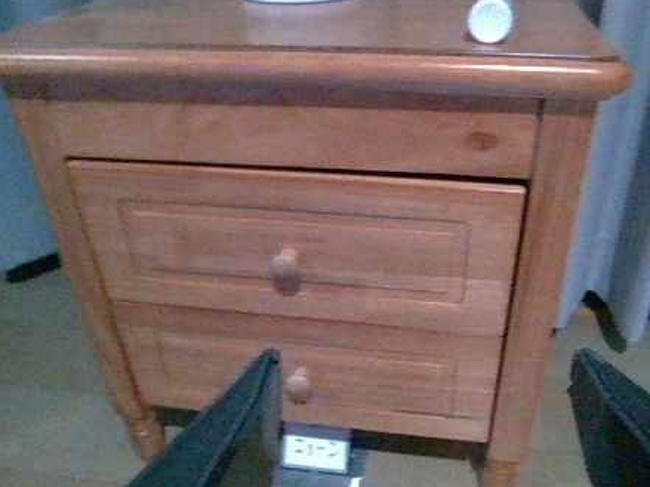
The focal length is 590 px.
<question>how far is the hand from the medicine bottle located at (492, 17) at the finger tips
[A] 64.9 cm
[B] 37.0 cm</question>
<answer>B</answer>
